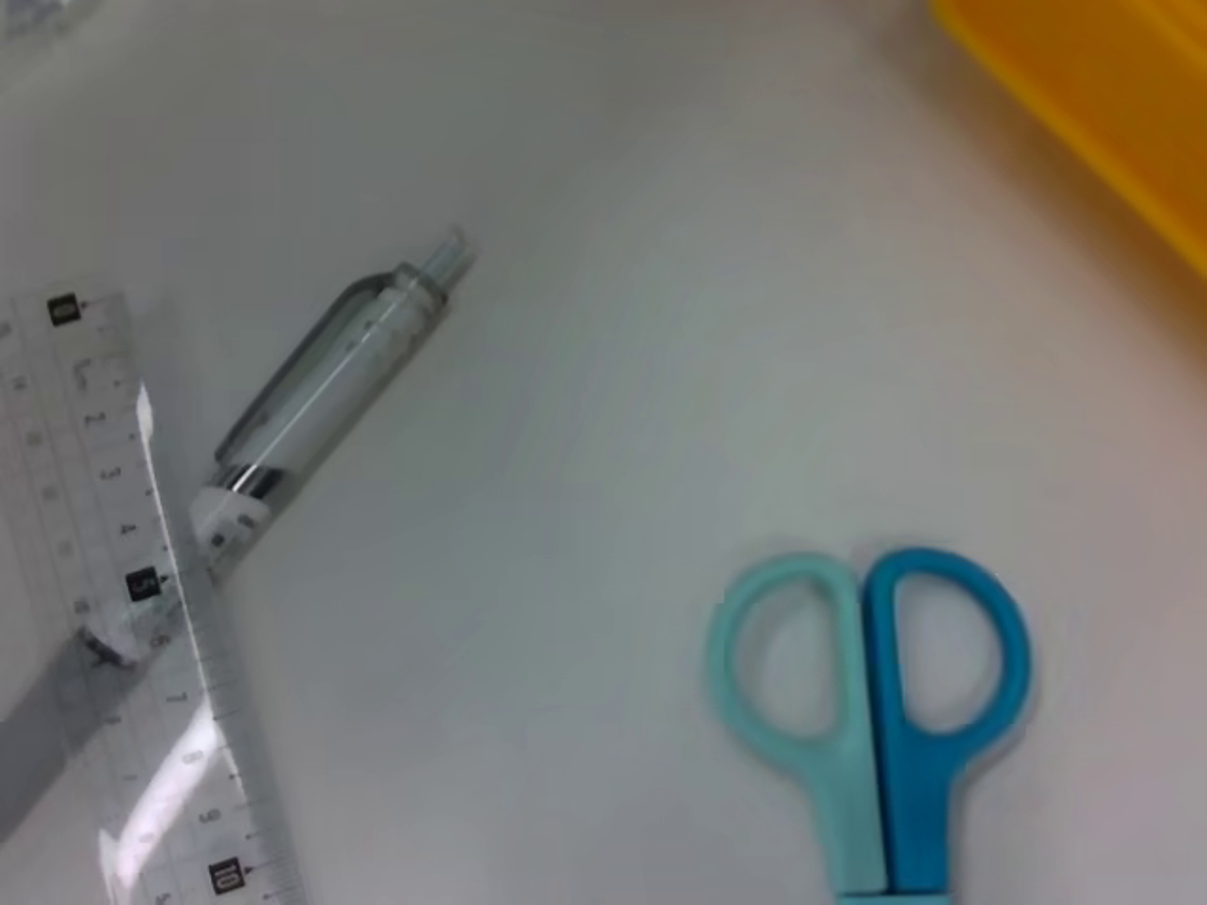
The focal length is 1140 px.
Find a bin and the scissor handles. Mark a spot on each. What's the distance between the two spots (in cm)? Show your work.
Bin: at (1113, 97), depth ≈ 17.1 cm
Scissor handles: at (879, 660), depth ≈ 18.6 cm
Gap in the image plane ≈ 9.2 cm
Depth gap = 18.6 - 17.1 = 1.5 cm
Total distance = √(gap in the image plane² + depth gap²) = √(9.2² + 1.5²) = 9.3 cm
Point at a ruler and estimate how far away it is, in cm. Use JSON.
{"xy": [161, 755], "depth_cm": 19.2}
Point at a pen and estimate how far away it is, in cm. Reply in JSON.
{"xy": [321, 404], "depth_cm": 20.2}
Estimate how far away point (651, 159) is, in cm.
21.6
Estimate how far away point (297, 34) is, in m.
0.226
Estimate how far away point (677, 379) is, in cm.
20.6
